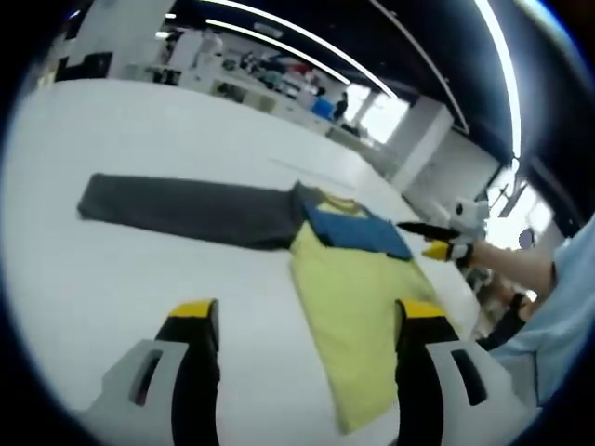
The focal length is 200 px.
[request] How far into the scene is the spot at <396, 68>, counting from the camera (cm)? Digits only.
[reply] 325.1
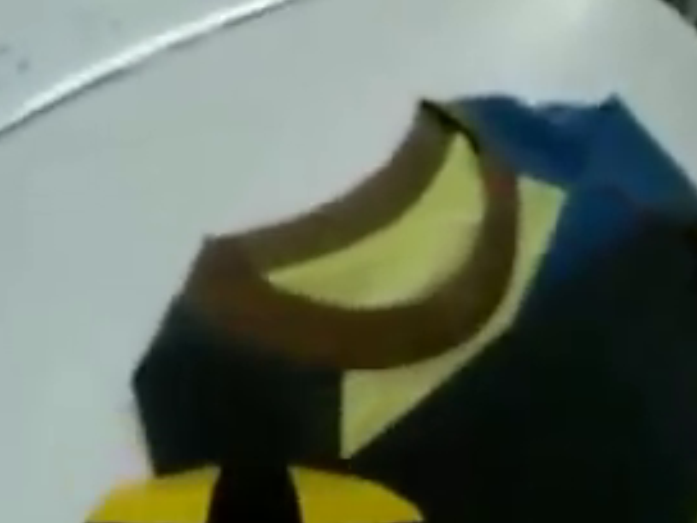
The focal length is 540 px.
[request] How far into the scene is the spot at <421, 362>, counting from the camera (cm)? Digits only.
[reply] 16.0
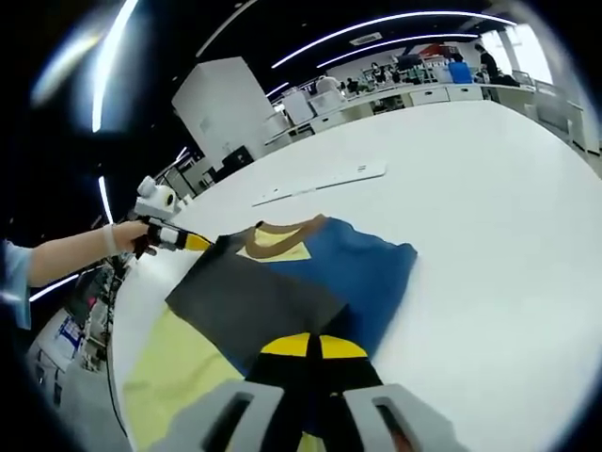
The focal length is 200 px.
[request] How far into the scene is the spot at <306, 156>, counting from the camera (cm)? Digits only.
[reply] 57.6
